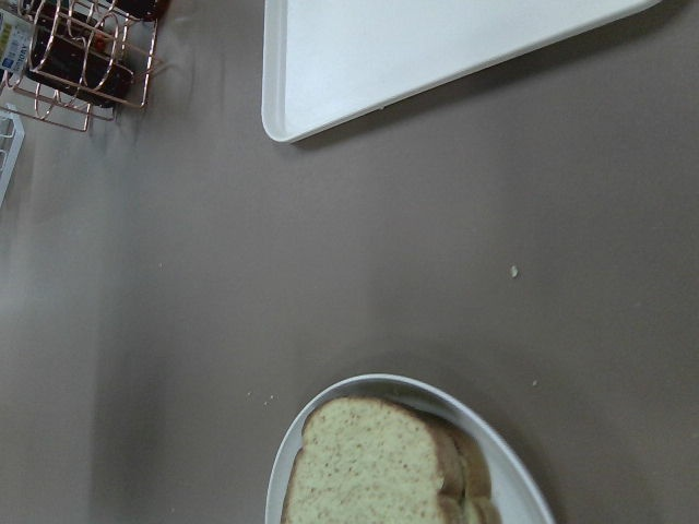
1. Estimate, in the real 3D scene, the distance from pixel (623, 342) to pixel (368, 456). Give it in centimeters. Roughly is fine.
Somewhere around 14 centimeters.
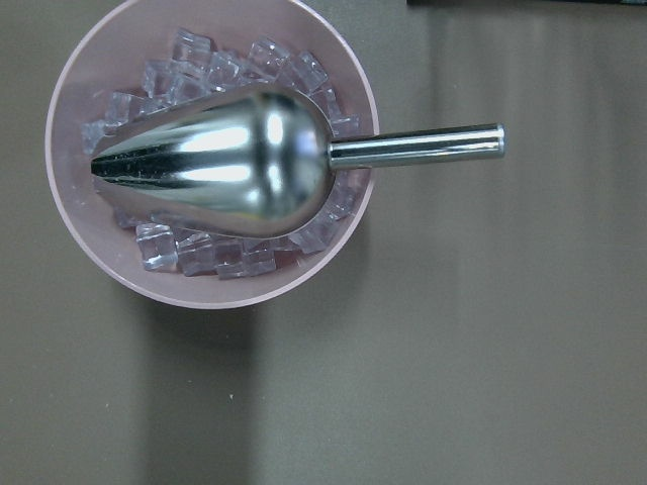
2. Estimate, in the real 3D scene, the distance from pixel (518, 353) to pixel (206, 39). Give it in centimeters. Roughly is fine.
Somewhere around 33 centimeters.
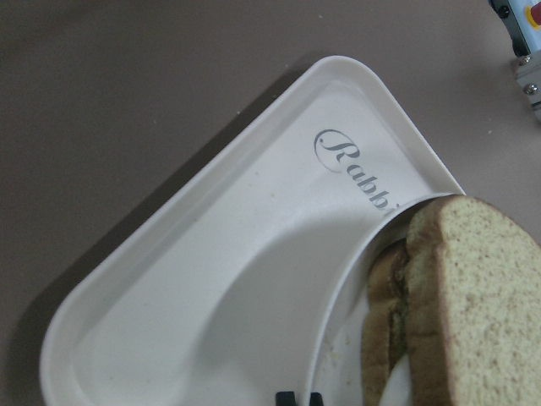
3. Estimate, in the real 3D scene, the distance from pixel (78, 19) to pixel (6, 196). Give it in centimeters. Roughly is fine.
Somewhere around 8 centimeters.
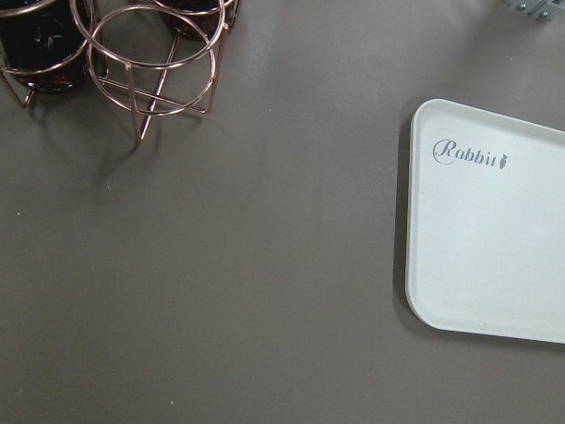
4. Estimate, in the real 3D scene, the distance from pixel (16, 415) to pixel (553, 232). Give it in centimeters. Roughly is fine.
Somewhere around 49 centimeters.
